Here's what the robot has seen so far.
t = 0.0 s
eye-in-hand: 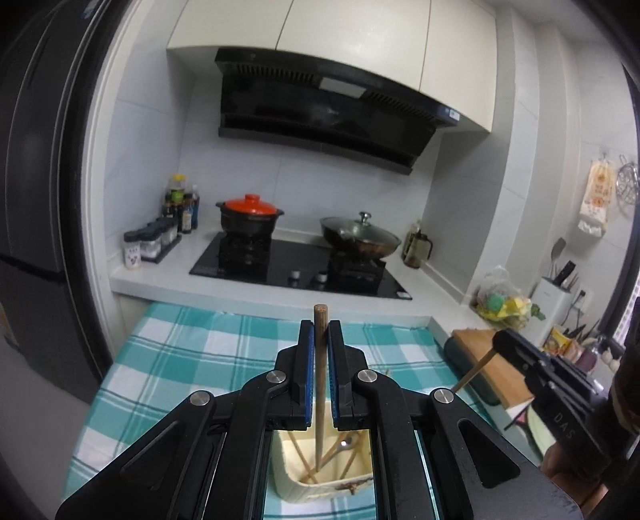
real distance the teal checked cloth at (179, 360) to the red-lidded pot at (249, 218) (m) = 0.497
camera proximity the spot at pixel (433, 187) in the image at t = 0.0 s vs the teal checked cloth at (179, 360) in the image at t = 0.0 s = teal checked cloth at (179, 360) in the image at t = 0.0 s
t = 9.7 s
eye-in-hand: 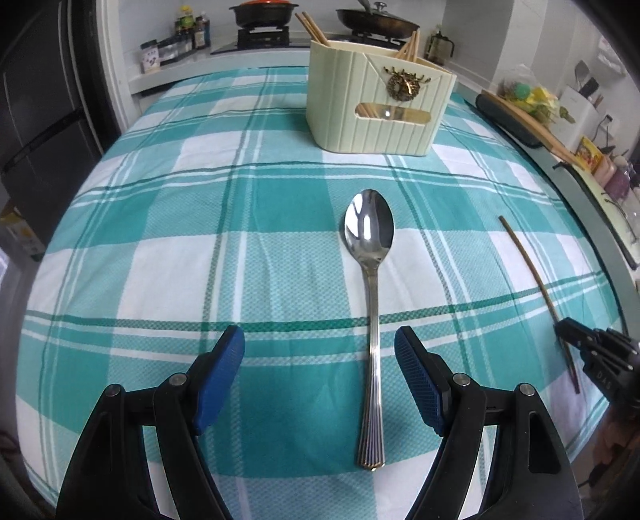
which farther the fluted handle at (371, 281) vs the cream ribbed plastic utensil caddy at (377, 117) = cream ribbed plastic utensil caddy
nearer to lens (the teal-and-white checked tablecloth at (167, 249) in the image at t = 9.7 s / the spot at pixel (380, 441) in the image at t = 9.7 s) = spot at pixel (380, 441) in the image at t = 9.7 s
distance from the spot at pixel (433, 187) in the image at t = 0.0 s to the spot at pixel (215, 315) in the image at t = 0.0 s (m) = 1.168
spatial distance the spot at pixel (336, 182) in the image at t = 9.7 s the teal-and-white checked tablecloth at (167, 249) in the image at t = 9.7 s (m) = 0.168
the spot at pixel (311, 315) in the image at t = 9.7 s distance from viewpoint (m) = 0.158
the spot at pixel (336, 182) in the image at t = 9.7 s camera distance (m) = 0.235
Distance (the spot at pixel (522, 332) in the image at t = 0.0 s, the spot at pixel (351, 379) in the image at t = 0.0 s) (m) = 1.031
